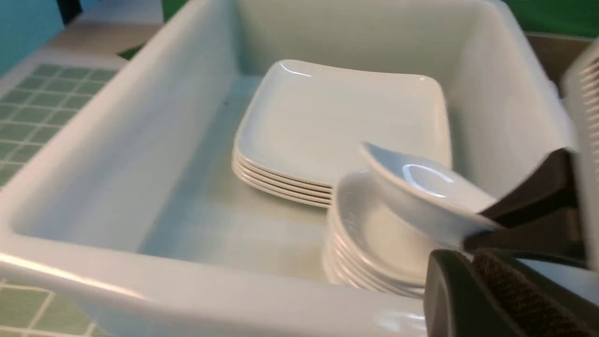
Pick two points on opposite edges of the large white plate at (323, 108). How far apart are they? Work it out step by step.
Physical span: about 23.6 cm
Edges: (245, 115), (450, 139)
Span in the image = sqrt((450 - 245)^2 + (139 - 115)^2) = 206 px
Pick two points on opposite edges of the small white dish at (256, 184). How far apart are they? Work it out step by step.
Physical span: about 10.4 cm
Edges: (233, 172), (323, 207)
Span in the image = sqrt((323 - 233)^2 + (207 - 172)^2) = 97 px
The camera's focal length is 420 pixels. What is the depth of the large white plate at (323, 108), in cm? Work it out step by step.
Depth = focal length * physical span / span in the image = 420 * 23.6 / 206 = 48.1 cm
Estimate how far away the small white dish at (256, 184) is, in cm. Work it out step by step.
Depth = focal length * physical span / span in the image = 420 * 10.4 / 97 = 45.0 cm
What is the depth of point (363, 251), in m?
0.296
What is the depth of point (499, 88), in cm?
47.5
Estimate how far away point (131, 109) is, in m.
0.372
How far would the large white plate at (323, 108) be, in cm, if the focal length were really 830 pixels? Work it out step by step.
Depth = focal length * physical span / span in the image = 830 * 23.6 / 206 = 95.1 cm
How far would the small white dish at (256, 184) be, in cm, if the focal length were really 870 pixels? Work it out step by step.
Depth = focal length * physical span / span in the image = 870 * 10.4 / 97 = 93.3 cm
